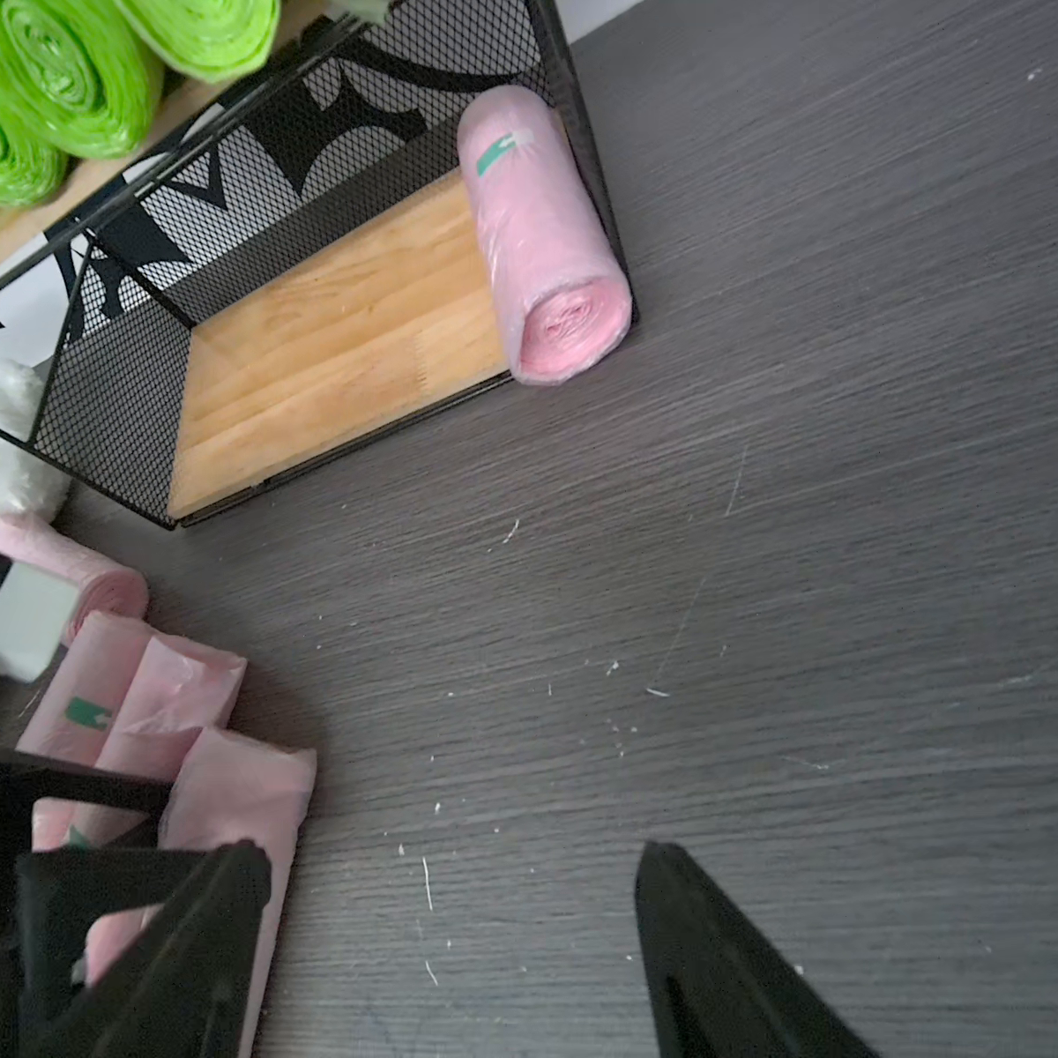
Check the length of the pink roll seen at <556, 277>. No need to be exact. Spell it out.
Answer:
one hundred thirty-three millimetres
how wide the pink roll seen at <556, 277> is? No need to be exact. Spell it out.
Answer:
fifty-one millimetres
